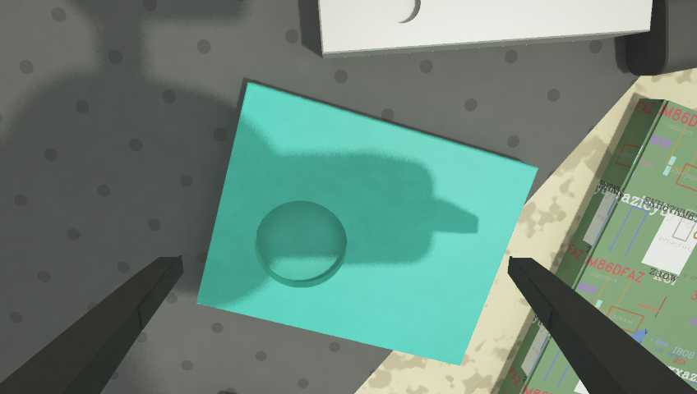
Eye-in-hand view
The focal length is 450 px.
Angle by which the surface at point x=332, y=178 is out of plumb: 90°
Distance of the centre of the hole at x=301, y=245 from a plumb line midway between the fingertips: 1.5 cm
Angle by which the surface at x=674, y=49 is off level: 0°
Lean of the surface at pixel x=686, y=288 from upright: 90°
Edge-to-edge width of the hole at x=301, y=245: 3.3 cm
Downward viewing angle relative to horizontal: 76°
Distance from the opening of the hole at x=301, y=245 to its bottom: 0.5 cm
